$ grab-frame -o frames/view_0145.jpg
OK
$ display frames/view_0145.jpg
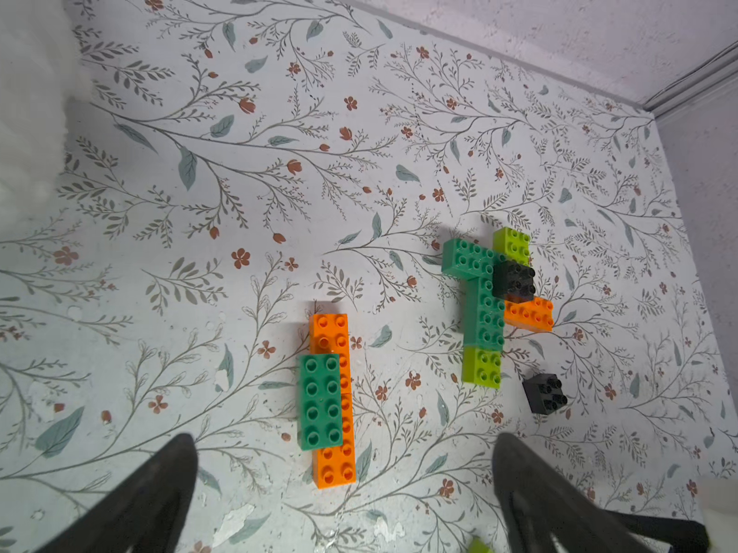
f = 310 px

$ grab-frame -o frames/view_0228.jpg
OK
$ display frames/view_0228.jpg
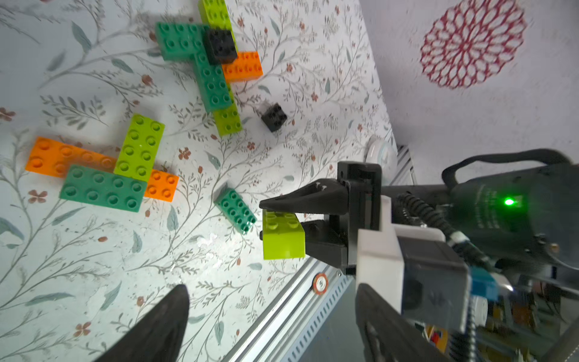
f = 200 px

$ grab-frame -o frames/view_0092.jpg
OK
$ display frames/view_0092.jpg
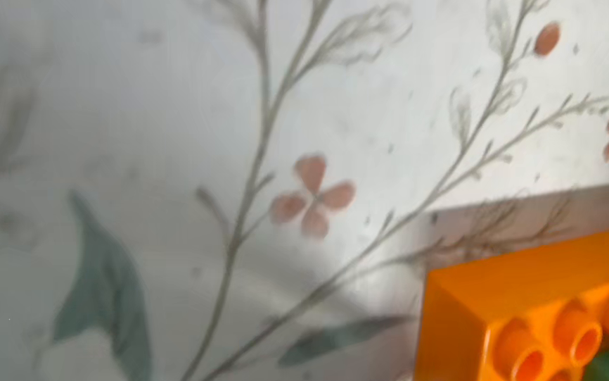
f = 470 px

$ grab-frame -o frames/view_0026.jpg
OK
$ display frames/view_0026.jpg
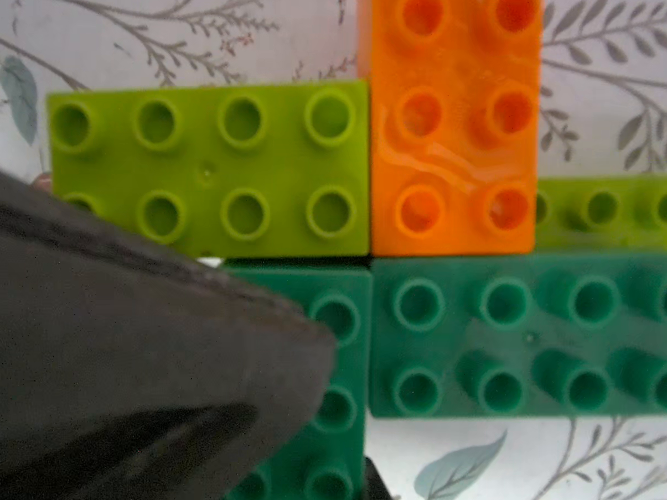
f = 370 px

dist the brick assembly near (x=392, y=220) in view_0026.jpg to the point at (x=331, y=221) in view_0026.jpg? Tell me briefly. 12 mm or so.
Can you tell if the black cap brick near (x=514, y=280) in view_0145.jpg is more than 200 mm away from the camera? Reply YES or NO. YES
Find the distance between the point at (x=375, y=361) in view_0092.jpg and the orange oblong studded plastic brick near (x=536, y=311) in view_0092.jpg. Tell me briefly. approx 32 mm
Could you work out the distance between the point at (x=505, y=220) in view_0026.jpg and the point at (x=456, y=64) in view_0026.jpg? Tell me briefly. Roughly 31 mm.
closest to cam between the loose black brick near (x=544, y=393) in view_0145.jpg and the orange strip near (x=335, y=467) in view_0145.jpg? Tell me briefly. Should be the orange strip.
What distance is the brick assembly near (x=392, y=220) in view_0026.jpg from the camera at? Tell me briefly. That's 79 mm.
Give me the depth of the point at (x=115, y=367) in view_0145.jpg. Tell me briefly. It's 220 mm away.
